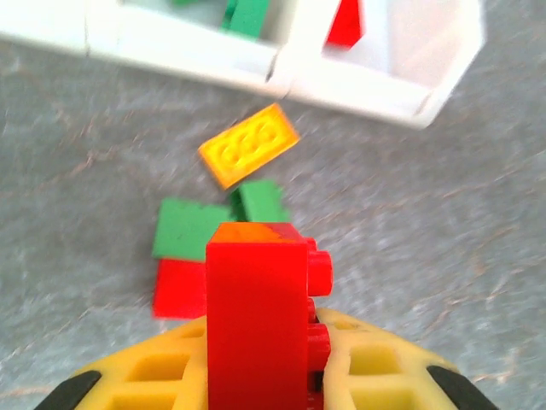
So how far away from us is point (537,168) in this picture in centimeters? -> 35 cm.
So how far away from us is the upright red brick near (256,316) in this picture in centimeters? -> 6 cm.
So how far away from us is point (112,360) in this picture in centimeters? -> 7 cm.
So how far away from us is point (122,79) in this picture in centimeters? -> 22 cm.
